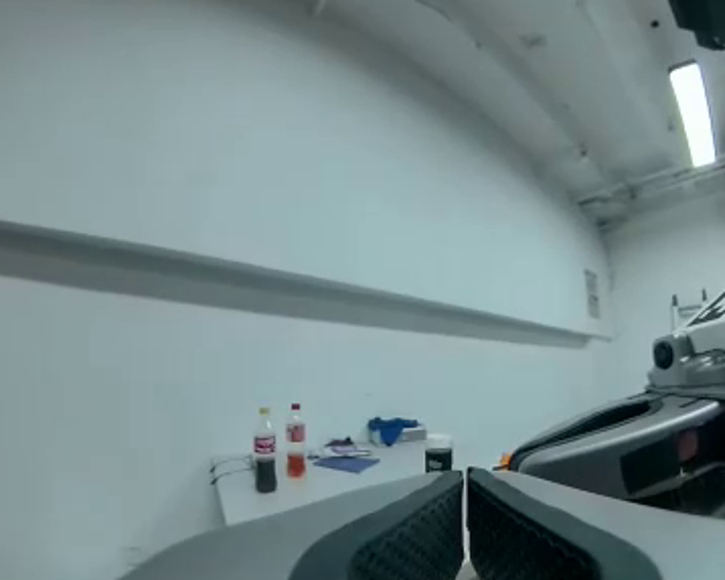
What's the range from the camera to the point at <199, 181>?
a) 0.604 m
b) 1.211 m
b) 1.211 m
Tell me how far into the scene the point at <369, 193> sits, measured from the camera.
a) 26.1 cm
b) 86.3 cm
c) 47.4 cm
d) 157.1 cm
d) 157.1 cm
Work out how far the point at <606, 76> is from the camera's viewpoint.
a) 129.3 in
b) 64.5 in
b) 64.5 in
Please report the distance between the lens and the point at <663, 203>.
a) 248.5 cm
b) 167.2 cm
a) 248.5 cm
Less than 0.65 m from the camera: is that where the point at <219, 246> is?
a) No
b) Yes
a) No
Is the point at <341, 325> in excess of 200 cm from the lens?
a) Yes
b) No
b) No
